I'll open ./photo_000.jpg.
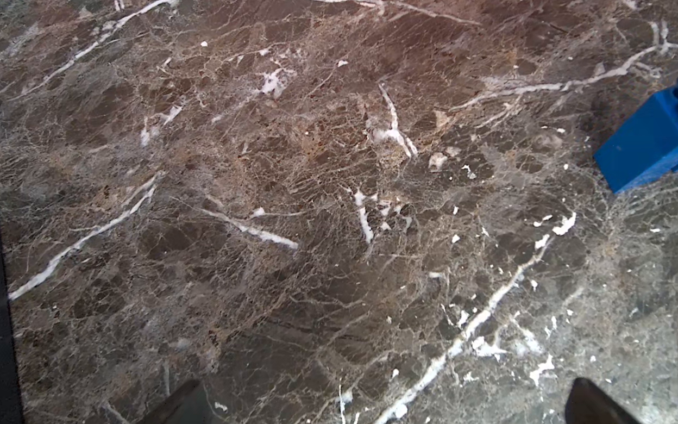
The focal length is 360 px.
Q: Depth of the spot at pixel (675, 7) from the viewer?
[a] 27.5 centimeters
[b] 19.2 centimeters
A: a
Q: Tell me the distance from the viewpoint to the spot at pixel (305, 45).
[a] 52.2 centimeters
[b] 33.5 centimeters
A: b
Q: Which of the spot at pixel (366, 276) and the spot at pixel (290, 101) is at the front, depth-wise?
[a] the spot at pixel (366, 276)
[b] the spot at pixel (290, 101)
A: a
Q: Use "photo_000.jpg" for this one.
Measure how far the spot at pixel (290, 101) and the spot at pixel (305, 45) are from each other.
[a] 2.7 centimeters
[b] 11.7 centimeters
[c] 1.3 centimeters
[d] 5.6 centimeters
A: d
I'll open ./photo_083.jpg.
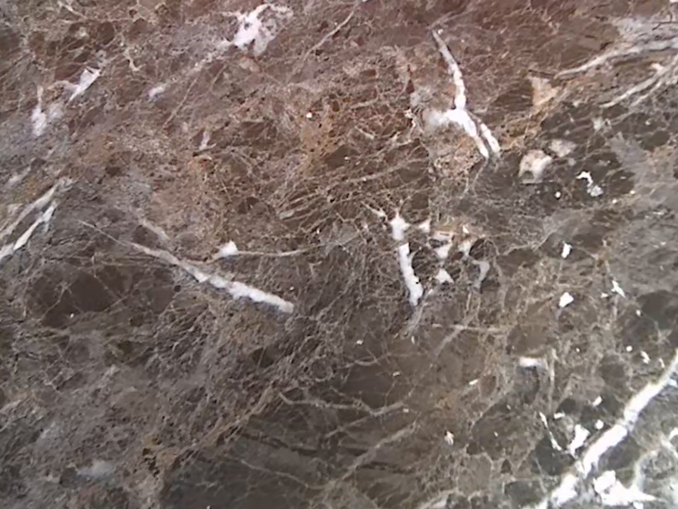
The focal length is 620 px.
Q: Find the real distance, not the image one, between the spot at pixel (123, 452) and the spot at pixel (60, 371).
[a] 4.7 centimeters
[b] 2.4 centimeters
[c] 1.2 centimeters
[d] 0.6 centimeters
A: a
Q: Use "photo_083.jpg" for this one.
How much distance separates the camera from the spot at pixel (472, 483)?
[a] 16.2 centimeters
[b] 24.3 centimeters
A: b
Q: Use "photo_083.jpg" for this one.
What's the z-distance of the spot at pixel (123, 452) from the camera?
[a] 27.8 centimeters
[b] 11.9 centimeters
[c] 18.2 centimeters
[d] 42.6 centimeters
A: a
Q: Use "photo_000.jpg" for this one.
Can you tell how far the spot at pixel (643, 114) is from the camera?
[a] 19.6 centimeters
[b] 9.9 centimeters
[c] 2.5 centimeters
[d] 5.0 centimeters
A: a
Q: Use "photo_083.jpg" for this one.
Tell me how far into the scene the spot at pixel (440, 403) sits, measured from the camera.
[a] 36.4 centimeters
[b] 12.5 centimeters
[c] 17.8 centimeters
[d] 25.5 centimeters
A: d
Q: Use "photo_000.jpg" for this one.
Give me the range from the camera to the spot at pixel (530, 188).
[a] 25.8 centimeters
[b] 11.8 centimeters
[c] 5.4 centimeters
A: a
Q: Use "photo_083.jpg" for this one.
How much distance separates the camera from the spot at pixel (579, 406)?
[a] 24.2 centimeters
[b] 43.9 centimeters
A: a
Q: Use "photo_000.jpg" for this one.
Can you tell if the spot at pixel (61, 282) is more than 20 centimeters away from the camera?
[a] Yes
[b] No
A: a
